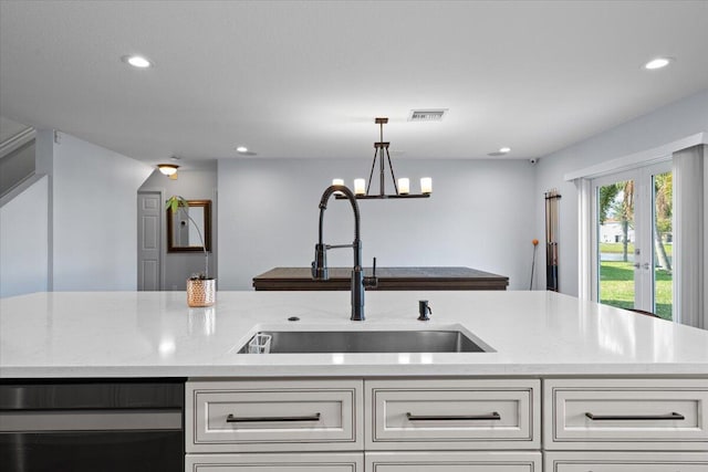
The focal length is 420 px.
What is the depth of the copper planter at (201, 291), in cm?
164.0
